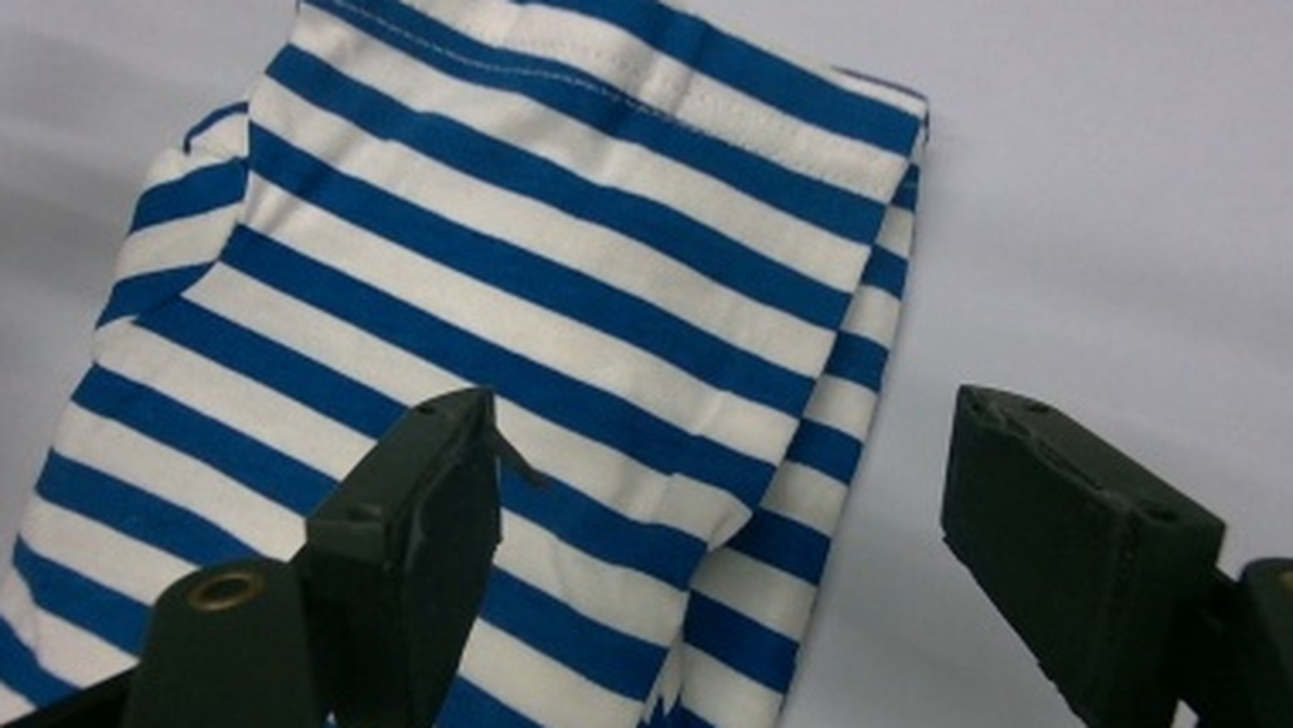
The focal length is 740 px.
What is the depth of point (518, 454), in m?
0.14
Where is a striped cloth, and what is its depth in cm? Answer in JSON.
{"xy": [529, 195], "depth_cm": 14.2}
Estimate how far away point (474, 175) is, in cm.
14.6
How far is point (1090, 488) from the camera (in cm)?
7.0
